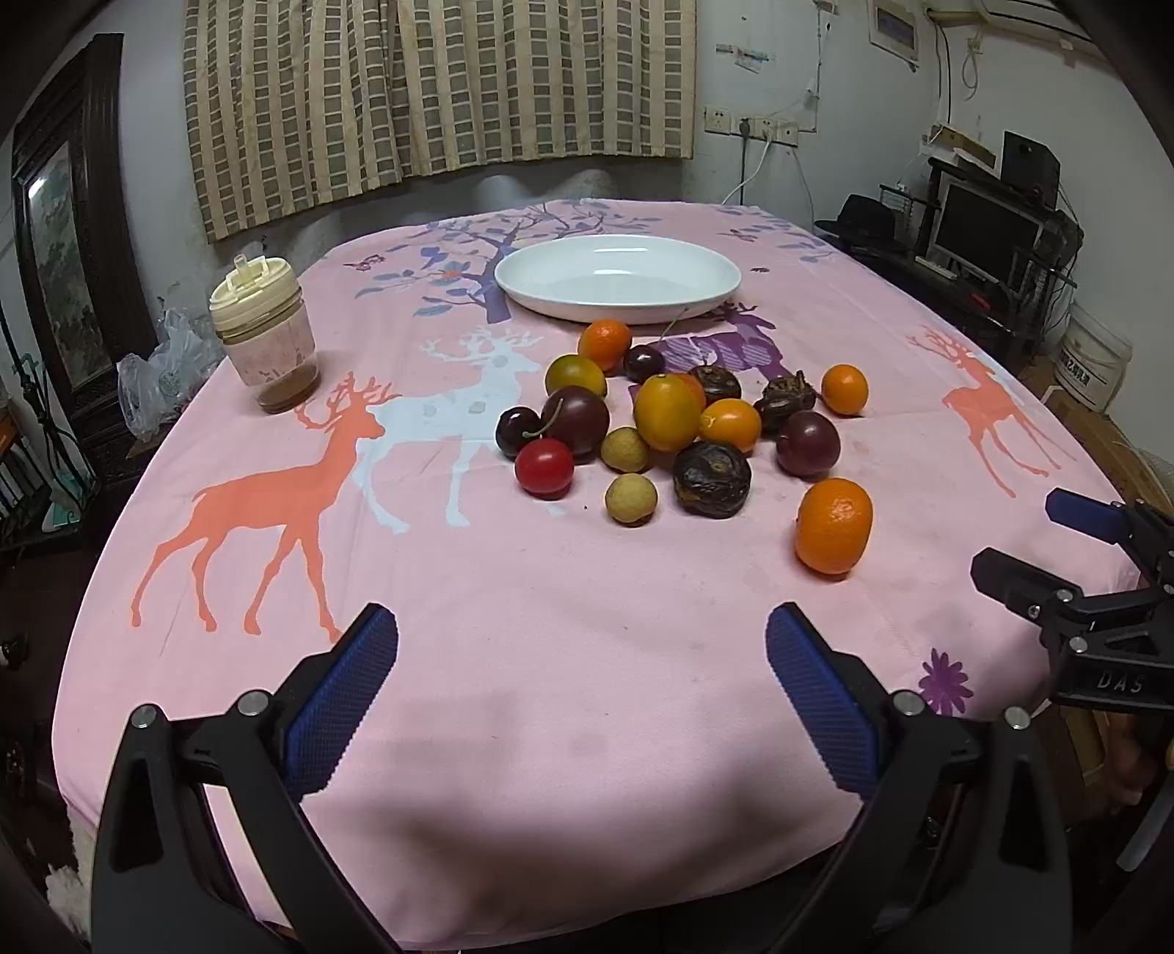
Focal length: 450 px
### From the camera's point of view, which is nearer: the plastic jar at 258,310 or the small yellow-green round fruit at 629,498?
the small yellow-green round fruit

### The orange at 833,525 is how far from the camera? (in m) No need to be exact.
0.18 metres

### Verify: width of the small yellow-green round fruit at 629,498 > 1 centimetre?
yes

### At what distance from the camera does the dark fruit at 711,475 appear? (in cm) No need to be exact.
22 centimetres

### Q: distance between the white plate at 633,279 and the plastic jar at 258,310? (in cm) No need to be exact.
38 centimetres

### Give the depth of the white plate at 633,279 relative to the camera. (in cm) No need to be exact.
47 centimetres

